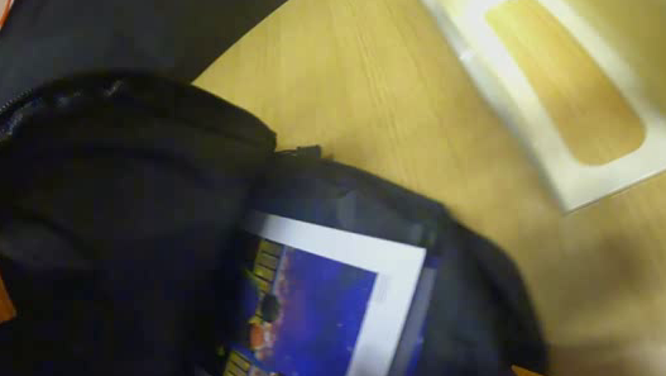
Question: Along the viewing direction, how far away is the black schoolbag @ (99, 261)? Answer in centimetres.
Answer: Depth: 17 centimetres.

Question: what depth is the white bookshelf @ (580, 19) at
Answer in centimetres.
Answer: It's roughly 22 centimetres from the lens.

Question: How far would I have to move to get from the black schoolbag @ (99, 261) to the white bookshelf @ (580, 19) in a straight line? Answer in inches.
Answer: Somewhere around 13 inches.

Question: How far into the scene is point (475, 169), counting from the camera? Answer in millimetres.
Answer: About 231 millimetres.

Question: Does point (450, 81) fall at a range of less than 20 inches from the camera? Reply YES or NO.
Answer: YES.

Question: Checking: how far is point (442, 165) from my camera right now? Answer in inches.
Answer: I'd say 10 inches.

